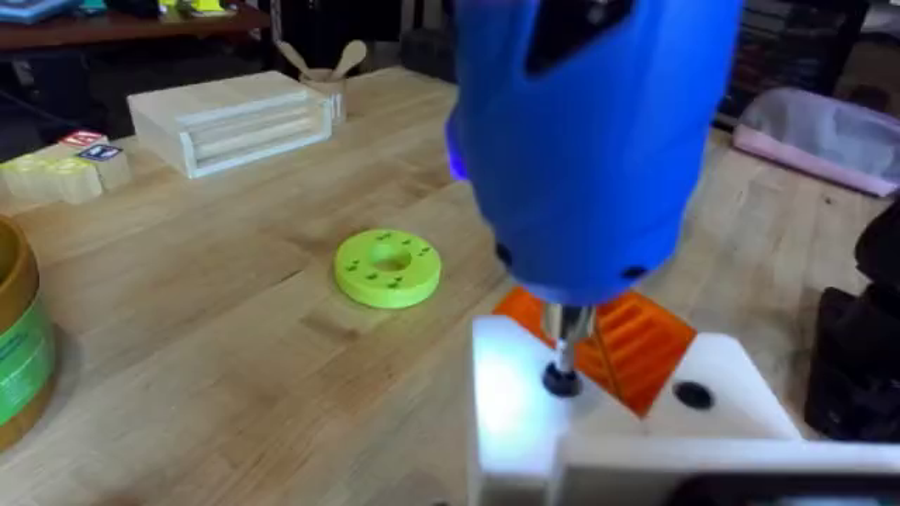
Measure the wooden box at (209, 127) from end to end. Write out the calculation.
True span: about 21.4 cm
Edge pixels: (139, 140), (329, 107)
Span in pixels = sqrt((329 - 139)^2 + (140 - 107)^2) = 193 px
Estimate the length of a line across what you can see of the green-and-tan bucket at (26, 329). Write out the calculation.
True span: about 10.8 cm
Edge pixels: (27, 242), (27, 430)
Span in pixels = 430 - 242 = 188 px
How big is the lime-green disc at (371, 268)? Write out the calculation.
True span: about 8.9 cm
Edge pixels: (333, 268), (440, 268)
Span in pixels = 440 - 333 = 107 px
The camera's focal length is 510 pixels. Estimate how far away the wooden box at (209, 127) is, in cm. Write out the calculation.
Depth = focal length * true span / span in pixels = 510 * 21.4 / 193 = 56.5 cm
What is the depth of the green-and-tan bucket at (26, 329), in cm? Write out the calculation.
Depth = focal length * true span / span in pixels = 510 * 10.8 / 188 = 29.3 cm
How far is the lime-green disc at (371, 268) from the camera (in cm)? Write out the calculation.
Depth = focal length * true span / span in pixels = 510 * 8.9 / 107 = 42.4 cm
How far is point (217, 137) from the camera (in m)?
0.557
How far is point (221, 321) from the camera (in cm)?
38.4
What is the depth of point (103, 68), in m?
2.688
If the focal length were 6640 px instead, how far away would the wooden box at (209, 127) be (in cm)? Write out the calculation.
Depth = focal length * true span / span in pixels = 6640 * 21.4 / 193 = 736.2 cm
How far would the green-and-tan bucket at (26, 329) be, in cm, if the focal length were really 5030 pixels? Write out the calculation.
Depth = focal length * true span / span in pixels = 5030 * 10.8 / 188 = 289.0 cm
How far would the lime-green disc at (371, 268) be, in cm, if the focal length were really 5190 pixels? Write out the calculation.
Depth = focal length * true span / span in pixels = 5190 * 8.9 / 107 = 431.7 cm
